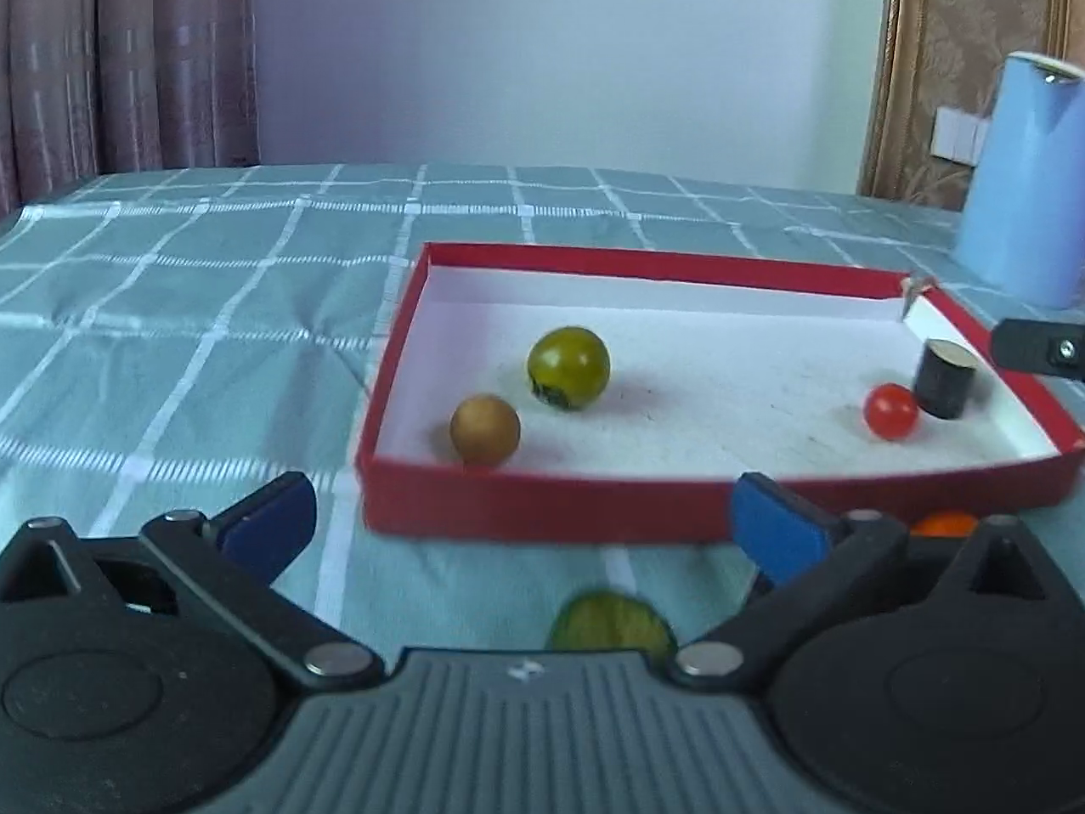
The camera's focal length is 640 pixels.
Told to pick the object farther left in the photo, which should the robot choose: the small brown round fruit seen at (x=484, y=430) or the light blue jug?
the small brown round fruit
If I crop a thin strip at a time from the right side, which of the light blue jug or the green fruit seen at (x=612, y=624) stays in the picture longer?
the green fruit
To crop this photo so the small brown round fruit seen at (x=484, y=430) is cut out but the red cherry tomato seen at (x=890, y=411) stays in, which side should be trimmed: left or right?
left
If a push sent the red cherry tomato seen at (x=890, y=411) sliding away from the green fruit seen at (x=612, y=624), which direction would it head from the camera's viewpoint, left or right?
right
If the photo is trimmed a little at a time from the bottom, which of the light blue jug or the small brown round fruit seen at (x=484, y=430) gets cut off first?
the small brown round fruit
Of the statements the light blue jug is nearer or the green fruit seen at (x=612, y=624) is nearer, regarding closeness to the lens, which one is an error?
the light blue jug is nearer
